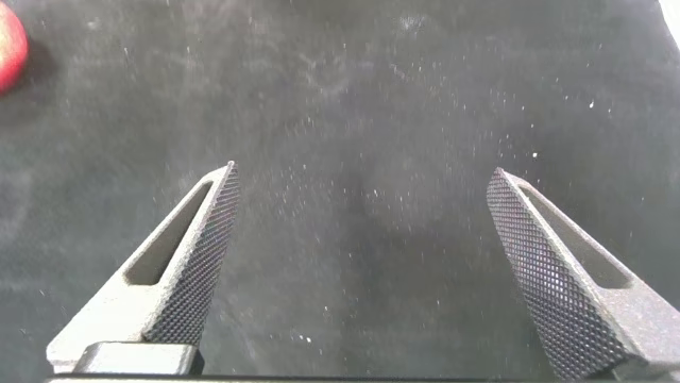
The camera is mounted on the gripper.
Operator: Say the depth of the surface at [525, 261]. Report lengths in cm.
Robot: 10.3 cm
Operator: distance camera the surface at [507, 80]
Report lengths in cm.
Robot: 23.8 cm
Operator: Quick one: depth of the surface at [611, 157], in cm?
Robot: 21.7 cm
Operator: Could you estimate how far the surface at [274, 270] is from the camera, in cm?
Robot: 19.5 cm
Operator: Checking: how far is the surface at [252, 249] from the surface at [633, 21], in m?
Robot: 0.318 m
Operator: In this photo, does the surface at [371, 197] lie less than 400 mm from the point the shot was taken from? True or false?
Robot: true
